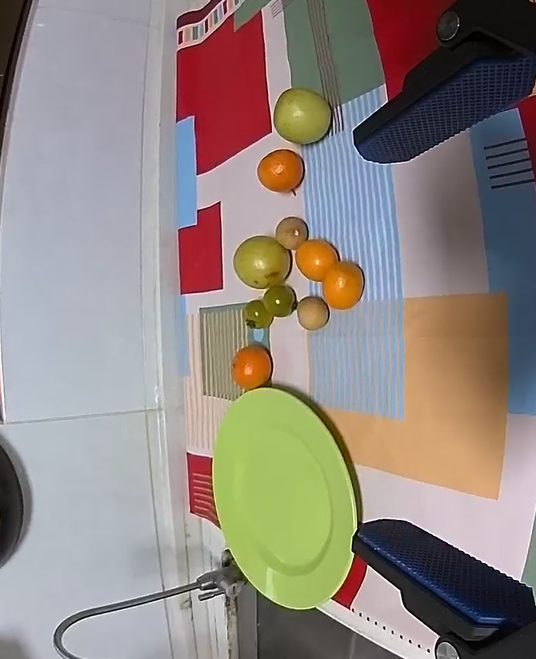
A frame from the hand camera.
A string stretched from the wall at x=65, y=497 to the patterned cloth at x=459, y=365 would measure 47.1 centimeters.
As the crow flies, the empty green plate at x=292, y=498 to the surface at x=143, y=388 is 25.7 centimeters.
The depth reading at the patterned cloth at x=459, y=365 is 26.0 centimeters.
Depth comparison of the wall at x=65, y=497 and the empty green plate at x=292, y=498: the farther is the wall.
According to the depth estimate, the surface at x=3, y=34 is 46.7 centimeters from the camera.
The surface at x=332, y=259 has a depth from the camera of 33.3 centimeters.
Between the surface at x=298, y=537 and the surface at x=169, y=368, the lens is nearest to the surface at x=298, y=537.
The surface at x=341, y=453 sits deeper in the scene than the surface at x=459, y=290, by 8.6 centimeters.
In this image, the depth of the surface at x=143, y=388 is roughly 54.4 centimeters.
